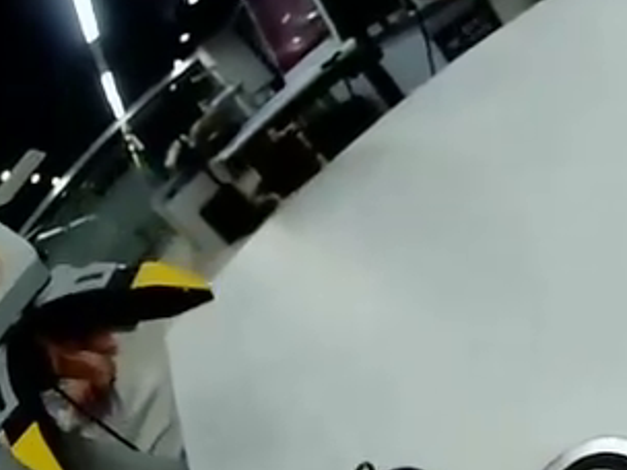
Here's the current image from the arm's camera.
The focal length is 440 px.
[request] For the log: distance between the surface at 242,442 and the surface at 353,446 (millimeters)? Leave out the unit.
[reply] 89
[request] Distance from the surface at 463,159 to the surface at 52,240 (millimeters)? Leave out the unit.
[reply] 4777
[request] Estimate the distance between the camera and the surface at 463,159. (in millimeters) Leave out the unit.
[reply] 329
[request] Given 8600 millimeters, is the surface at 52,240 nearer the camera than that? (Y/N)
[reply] Y
